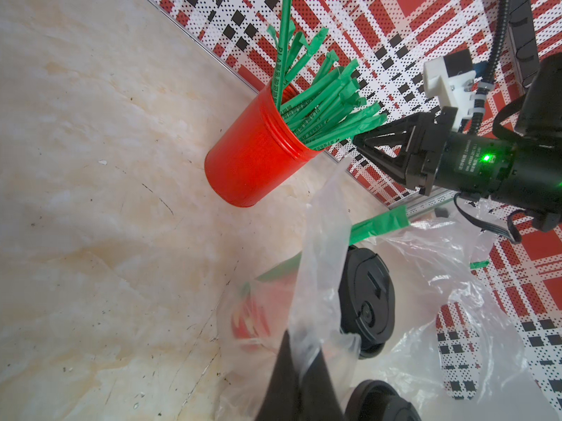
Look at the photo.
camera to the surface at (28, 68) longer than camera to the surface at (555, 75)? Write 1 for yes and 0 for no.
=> 1
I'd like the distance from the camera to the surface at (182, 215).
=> 307 mm
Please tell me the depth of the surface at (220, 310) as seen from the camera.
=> 291 mm
